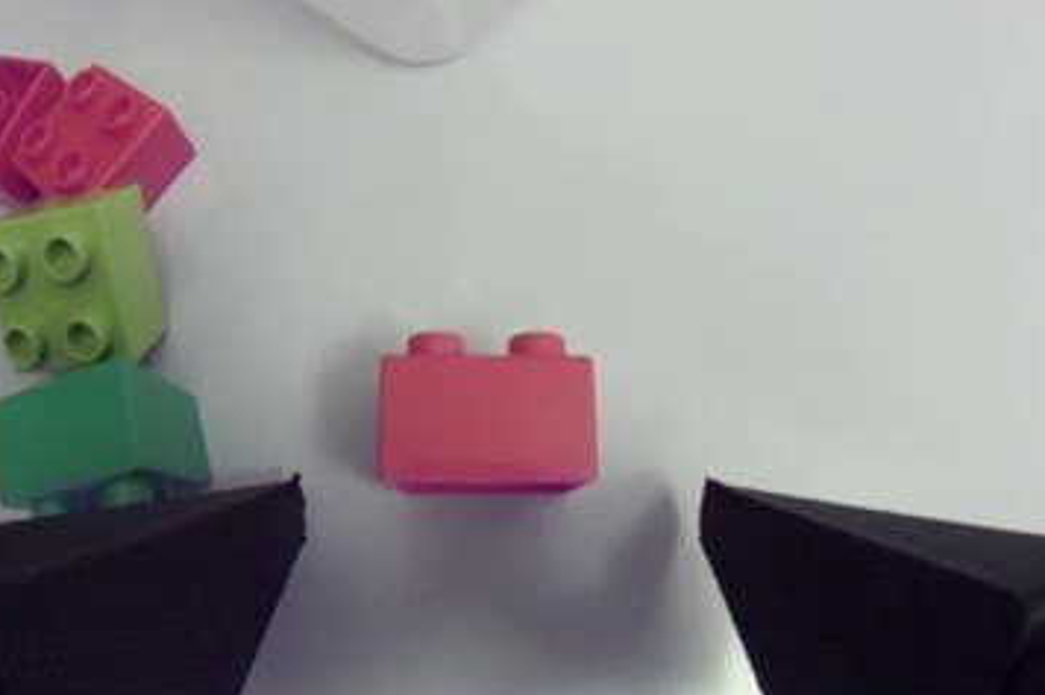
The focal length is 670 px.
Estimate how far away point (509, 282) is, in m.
0.134
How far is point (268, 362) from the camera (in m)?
0.126
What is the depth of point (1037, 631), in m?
0.036
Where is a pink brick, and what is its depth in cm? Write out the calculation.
Position in the image: (488, 417)
Endpoints: (380, 412), (594, 412)
Size in pixels = 594 - 380 = 214 px
Physical size ≈ 3.1 cm
Distance from the camera = focal length * physical size / size in pixels = 670 * 3.1 / 214 = 9.7 cm
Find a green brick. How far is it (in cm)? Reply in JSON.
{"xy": [63, 253], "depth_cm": 10.1}
